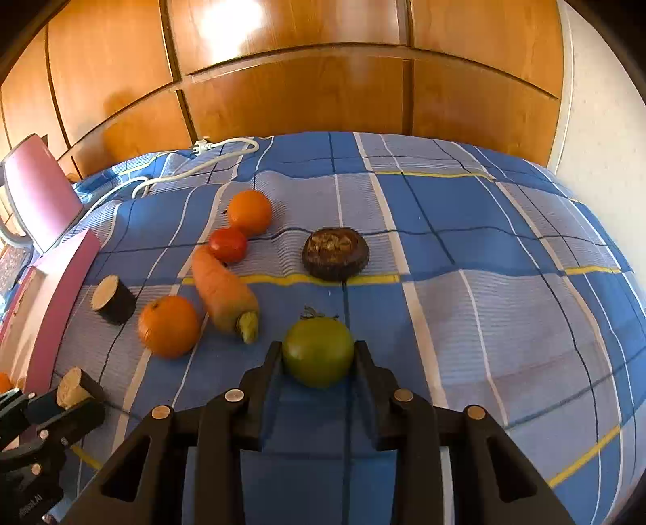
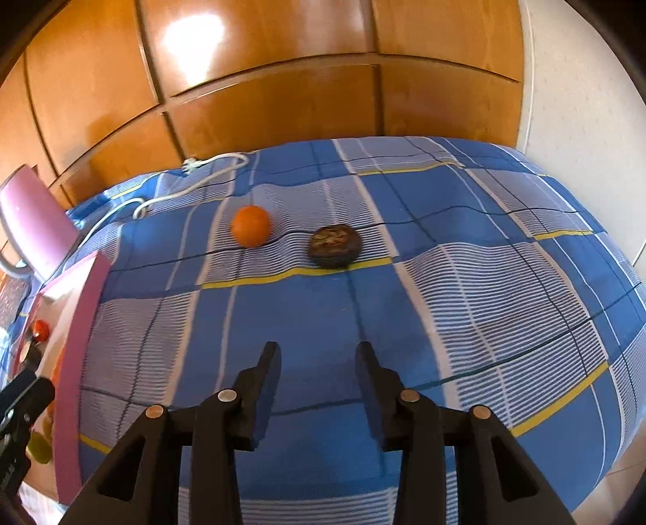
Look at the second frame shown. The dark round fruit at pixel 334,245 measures 0.043 metres across.
